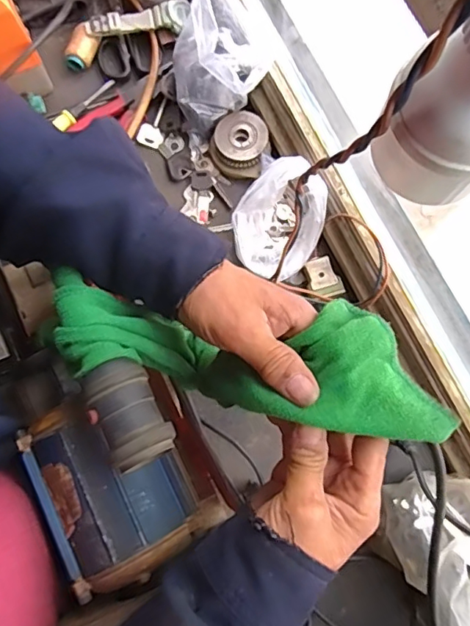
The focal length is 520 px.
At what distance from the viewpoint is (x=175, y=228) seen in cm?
32.8

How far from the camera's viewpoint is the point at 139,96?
1.800ft

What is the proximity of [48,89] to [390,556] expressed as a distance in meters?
0.566

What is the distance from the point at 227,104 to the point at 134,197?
25.8 cm

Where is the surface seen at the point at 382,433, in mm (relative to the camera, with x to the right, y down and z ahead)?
(87, 70, 310)

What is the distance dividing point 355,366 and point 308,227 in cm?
22.7

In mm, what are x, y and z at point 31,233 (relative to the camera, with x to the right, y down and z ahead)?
(-123, -48, 314)

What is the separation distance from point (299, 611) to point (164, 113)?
1.560 feet

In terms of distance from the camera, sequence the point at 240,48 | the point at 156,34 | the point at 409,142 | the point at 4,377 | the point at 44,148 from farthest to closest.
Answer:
the point at 156,34
the point at 240,48
the point at 4,377
the point at 44,148
the point at 409,142

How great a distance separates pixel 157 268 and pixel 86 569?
200 millimetres

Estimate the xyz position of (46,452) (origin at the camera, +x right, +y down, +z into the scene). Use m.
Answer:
(-0.126, 0.093, 0.354)

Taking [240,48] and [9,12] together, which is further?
[240,48]

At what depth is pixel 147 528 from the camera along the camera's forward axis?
0.347 meters

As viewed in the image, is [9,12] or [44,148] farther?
[9,12]

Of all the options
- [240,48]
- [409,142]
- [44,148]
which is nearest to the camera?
[409,142]

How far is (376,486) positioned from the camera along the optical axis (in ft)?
1.047

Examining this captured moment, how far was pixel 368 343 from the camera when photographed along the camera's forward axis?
0.326 meters

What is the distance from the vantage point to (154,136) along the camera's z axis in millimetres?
558

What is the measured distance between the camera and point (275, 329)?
12.77 inches

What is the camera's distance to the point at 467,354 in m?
0.420

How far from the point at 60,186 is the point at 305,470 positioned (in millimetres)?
218

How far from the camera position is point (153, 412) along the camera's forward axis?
29.8 cm

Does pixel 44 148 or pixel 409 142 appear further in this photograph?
pixel 44 148
